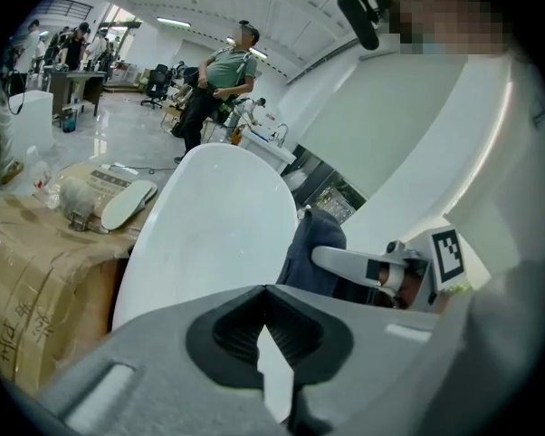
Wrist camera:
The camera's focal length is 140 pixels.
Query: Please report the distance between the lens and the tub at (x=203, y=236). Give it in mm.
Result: The camera is 850 millimetres from the tub at (x=203, y=236).
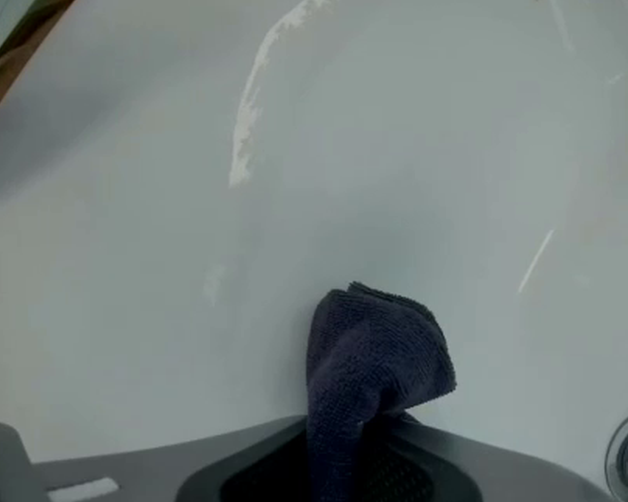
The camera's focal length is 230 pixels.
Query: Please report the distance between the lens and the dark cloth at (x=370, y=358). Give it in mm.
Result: The camera is 79 millimetres from the dark cloth at (x=370, y=358).
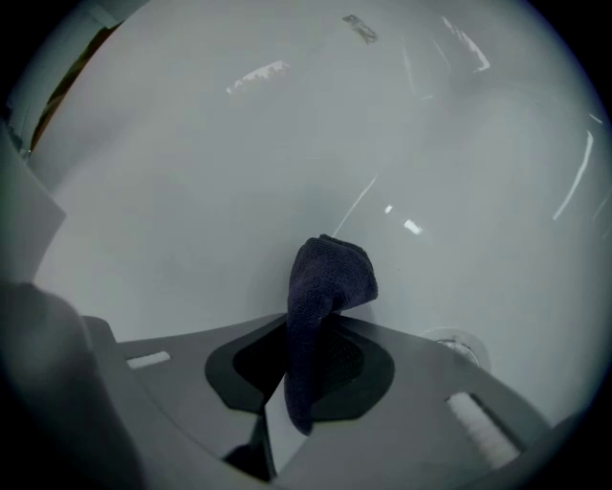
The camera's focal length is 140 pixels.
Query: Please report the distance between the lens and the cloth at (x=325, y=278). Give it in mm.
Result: The camera is 87 millimetres from the cloth at (x=325, y=278).
